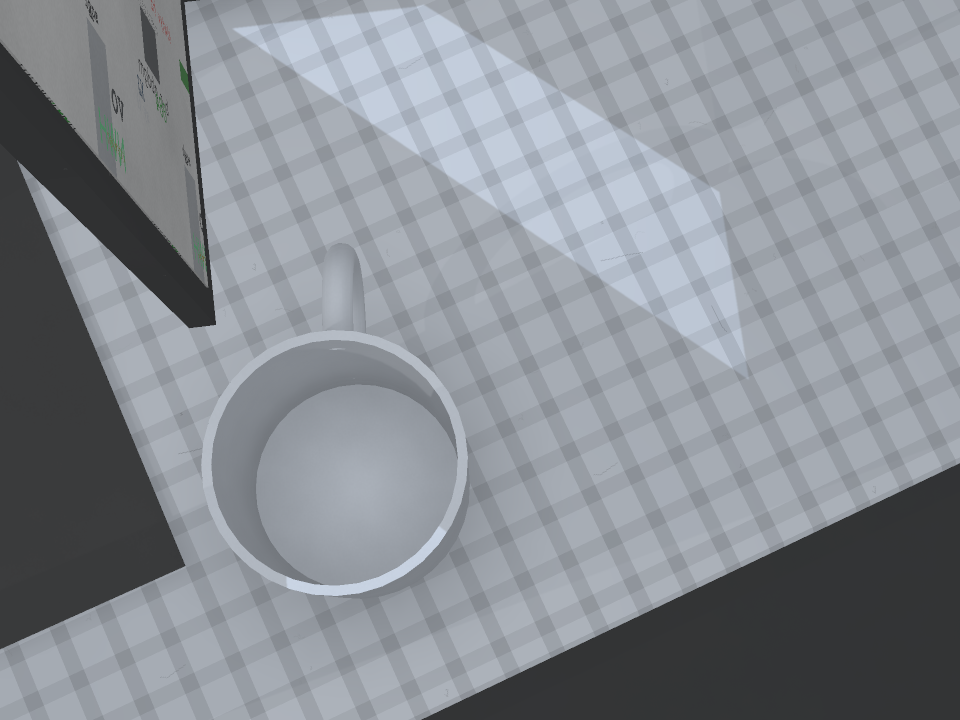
What distance is the point at (x=418, y=574) from the camera at? Report lengths in cm. Digits only. 49.5
Which has the lower depth value, the point at (x=241, y=548) or the point at (x=390, y=422)? point at (x=241, y=548)
Can you estimate how far the mug seen at (x=337, y=456) is from the point at (x=390, y=422)? Report lengths in cm. Digits only. 2.3
